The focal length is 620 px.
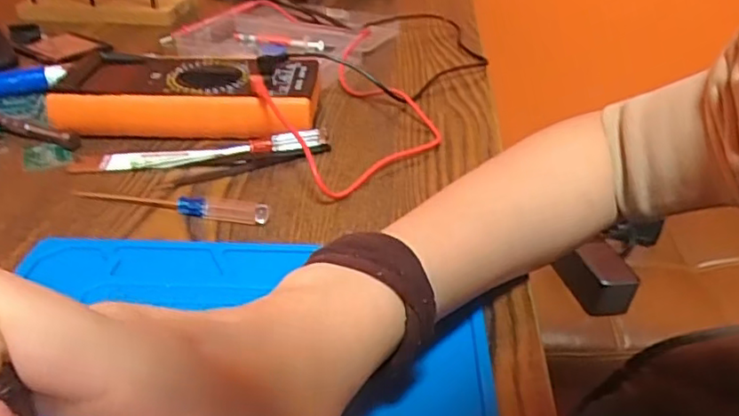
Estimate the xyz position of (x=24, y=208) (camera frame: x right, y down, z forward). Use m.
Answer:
(-0.202, 0.000, 0.362)

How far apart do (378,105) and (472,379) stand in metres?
0.28

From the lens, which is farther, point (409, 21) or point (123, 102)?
point (409, 21)

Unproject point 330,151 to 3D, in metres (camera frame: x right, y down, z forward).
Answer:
(-0.026, -0.038, 0.415)

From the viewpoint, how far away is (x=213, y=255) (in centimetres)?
32.1

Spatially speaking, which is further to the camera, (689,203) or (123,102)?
(123,102)

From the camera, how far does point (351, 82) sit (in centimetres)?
49.4

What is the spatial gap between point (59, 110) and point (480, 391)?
330 millimetres

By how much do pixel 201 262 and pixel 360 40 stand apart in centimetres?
31.6

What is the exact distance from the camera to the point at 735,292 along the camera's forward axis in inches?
31.56

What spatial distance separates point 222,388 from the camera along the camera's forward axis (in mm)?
142

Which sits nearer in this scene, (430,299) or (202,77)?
(430,299)

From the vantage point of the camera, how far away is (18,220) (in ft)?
1.16

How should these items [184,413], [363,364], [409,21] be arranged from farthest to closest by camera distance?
[409,21], [363,364], [184,413]

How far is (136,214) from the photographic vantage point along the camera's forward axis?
355mm

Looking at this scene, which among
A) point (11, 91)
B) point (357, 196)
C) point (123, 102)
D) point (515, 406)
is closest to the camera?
point (515, 406)

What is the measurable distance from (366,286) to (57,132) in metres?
0.31

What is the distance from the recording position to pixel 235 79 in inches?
17.25

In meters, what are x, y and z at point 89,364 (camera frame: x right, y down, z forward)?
(-0.053, 0.029, 0.116)

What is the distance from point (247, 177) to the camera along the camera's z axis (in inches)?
15.46

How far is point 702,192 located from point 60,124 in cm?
39.2

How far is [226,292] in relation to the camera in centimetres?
29.9

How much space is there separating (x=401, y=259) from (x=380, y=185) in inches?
6.48
